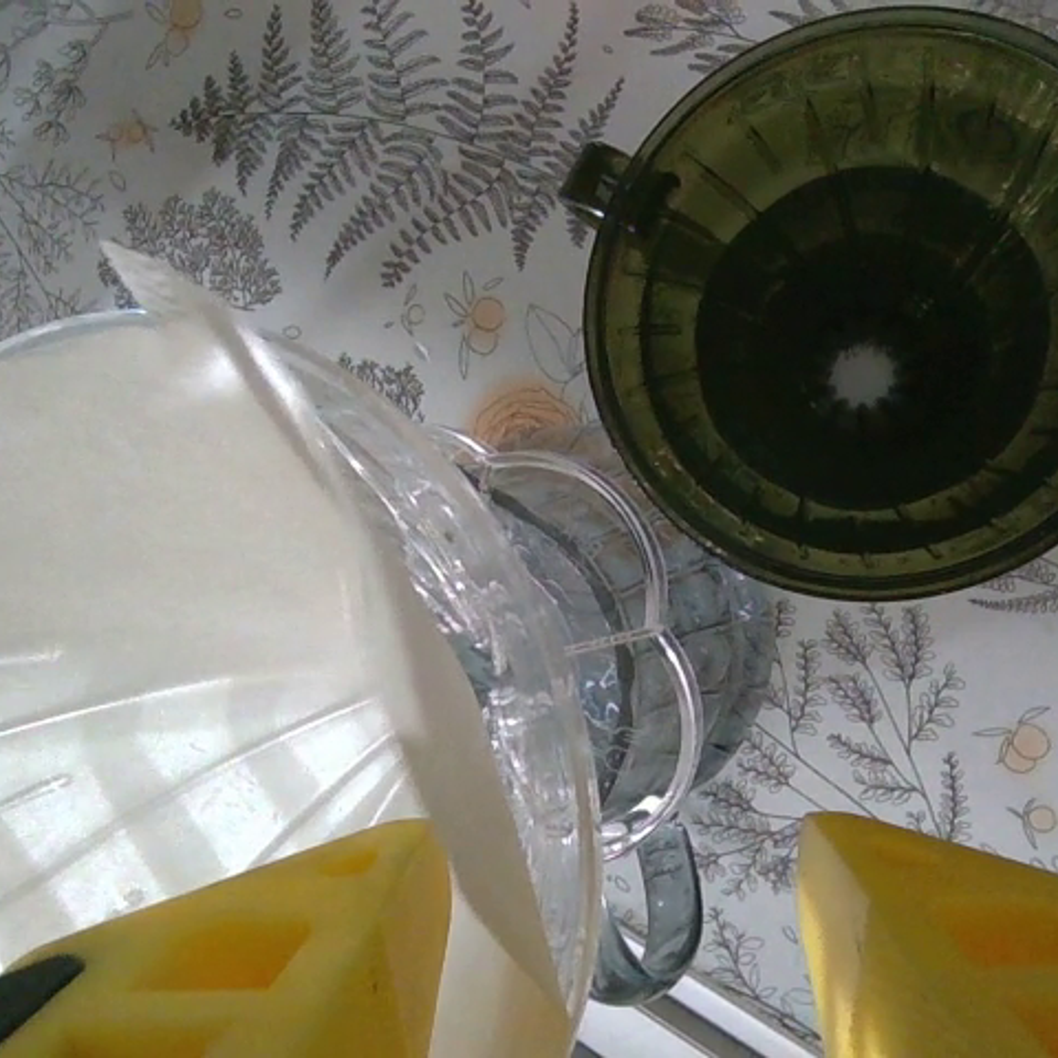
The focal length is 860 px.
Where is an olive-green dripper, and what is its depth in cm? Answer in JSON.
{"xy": [893, 285], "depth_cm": 21.0}
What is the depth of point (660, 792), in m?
0.154
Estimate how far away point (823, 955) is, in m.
0.086
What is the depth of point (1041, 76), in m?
0.146
